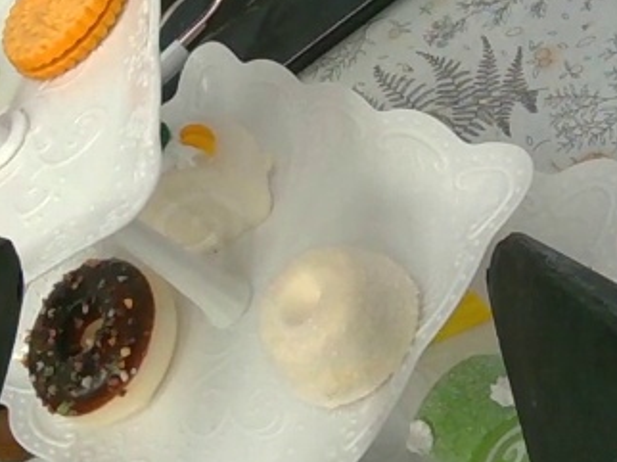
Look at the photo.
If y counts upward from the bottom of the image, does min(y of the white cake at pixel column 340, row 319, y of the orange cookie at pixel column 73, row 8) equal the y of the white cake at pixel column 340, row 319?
Yes
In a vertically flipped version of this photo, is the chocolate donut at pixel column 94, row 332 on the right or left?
Left
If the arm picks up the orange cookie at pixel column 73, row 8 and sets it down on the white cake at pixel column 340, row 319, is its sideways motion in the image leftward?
No
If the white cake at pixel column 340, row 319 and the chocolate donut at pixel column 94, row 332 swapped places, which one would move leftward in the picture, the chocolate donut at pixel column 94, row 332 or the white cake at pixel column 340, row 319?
The white cake
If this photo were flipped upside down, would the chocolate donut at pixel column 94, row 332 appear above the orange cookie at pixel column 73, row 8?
Yes
